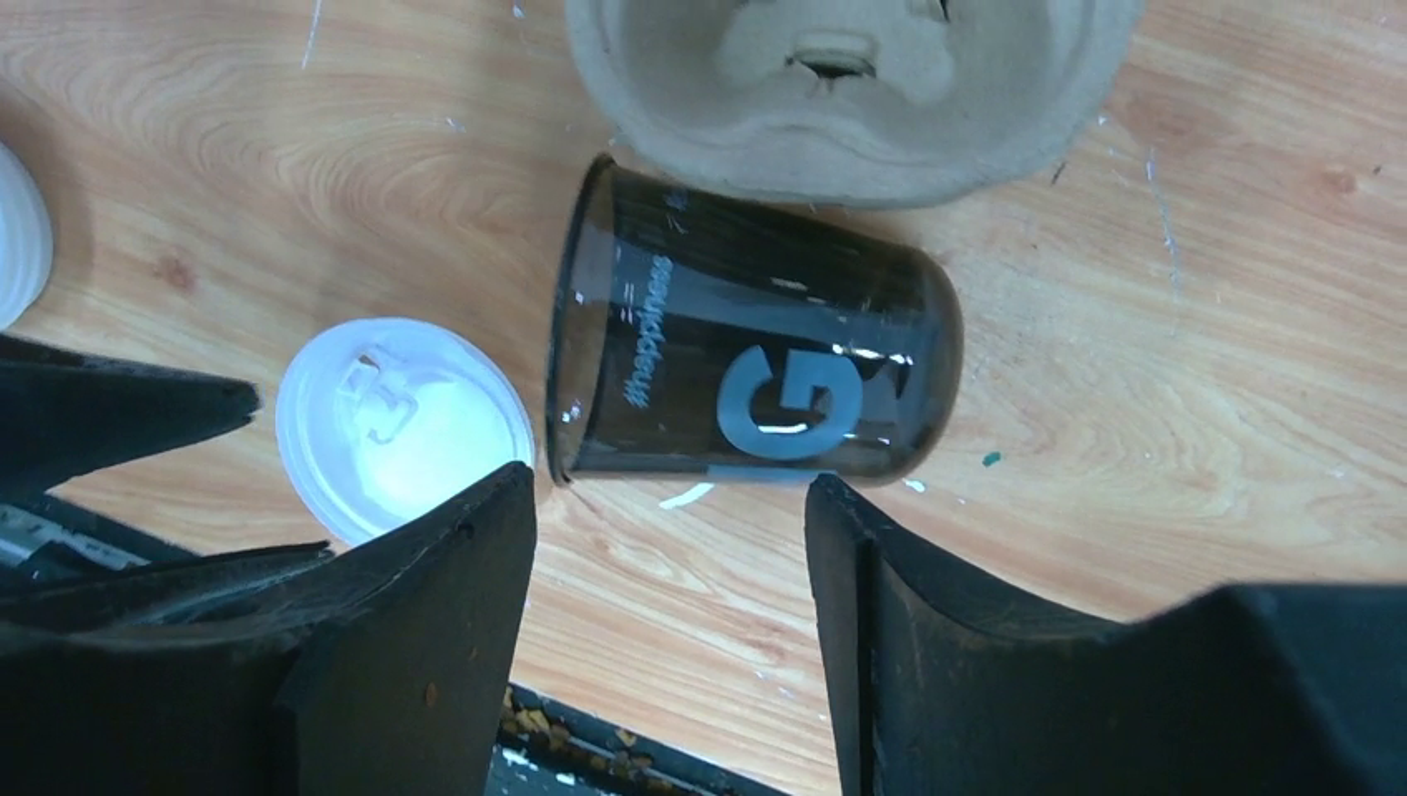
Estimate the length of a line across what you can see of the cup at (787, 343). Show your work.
True size ≈ 9.6 cm
Edges: (555, 316), (959, 364)
Size in the image = √((959 - 555)² + (364 - 316)²) = 407 px
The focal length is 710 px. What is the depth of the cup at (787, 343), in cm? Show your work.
Distance from the camera = focal length · true size / size in the image = 710 · 9.6 / 407 = 16.7 cm
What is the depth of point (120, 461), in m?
0.178
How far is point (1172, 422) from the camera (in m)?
0.215
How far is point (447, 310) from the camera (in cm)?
24.6
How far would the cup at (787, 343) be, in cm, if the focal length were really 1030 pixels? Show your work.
Distance from the camera = focal length · true size / size in the image = 1030 · 9.6 / 407 = 24.3 cm
